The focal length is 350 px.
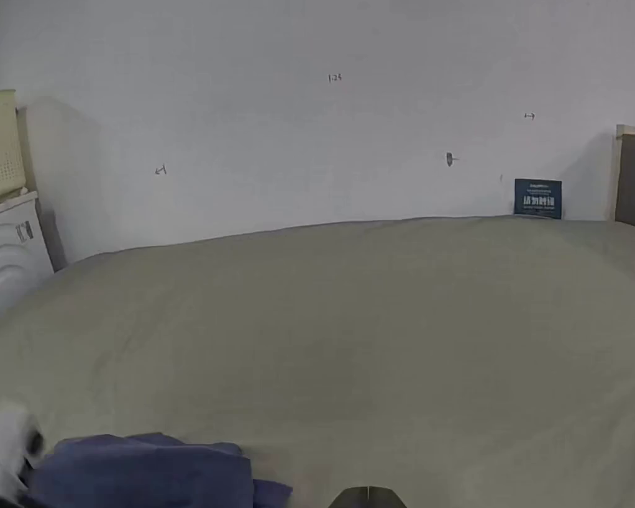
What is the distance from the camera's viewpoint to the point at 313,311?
1.622ft

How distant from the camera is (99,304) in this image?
701 millimetres

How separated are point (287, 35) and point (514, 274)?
0.981 m

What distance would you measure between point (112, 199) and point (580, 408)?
1.516 meters

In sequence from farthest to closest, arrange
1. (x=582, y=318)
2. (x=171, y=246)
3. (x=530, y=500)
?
(x=171, y=246), (x=582, y=318), (x=530, y=500)

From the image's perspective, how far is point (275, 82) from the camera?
1066mm

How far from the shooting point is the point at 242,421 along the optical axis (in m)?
0.293

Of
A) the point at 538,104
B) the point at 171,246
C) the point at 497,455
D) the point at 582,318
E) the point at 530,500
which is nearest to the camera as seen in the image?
the point at 530,500

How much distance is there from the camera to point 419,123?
1032 millimetres

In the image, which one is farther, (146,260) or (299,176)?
(299,176)

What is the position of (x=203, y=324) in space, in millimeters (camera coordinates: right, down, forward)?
(-171, 98, 505)

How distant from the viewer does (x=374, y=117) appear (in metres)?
1.050

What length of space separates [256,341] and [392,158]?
82.2cm

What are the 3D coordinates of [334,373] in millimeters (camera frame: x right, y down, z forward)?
(16, 121, 345)

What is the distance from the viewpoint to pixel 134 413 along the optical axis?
0.324 metres

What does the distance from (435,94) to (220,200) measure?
0.770 metres

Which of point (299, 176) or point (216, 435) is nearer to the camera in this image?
point (216, 435)

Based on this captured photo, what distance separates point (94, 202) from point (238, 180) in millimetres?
656

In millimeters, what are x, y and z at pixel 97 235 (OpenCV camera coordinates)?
(-915, -123, 1321)

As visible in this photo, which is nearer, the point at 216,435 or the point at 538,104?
the point at 216,435

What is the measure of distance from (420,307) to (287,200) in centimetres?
78.3

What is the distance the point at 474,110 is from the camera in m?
0.991

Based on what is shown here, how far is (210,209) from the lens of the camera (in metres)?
1.218
